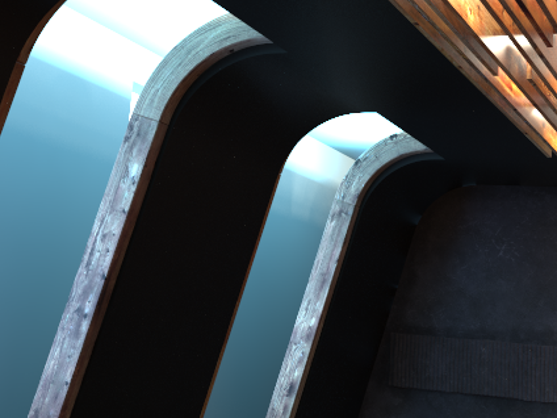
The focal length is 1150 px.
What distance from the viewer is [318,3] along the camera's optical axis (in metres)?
5.05

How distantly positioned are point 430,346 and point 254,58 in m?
4.98

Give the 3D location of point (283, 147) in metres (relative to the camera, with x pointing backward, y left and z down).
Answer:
(-7.47, -0.03, -0.39)

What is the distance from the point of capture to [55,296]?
7.41 meters

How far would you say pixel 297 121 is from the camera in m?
7.31

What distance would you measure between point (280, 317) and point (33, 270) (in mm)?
4109

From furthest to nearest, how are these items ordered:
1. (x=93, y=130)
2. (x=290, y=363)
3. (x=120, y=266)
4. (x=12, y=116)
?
(x=290, y=363)
(x=93, y=130)
(x=12, y=116)
(x=120, y=266)

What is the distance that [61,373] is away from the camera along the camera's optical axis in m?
6.12

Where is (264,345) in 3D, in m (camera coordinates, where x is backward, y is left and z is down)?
(-10.61, 0.13, 1.18)

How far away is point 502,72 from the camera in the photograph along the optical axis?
611 centimetres

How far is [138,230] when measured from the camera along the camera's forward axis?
244 inches

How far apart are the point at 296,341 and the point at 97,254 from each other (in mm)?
3322

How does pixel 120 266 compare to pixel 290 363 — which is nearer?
pixel 120 266

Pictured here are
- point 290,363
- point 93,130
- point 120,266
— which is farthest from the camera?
point 290,363

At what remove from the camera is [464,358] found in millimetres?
10339

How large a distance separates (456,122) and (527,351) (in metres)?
3.25

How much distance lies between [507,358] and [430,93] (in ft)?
13.4

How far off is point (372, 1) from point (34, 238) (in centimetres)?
309

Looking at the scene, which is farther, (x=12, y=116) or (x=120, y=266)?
(x=12, y=116)

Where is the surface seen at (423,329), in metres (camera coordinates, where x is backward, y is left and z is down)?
(-10.52, -1.26, 1.02)

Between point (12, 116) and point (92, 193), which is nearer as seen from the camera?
point (12, 116)

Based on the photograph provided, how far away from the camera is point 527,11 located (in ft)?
14.8

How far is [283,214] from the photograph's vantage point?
10938 mm
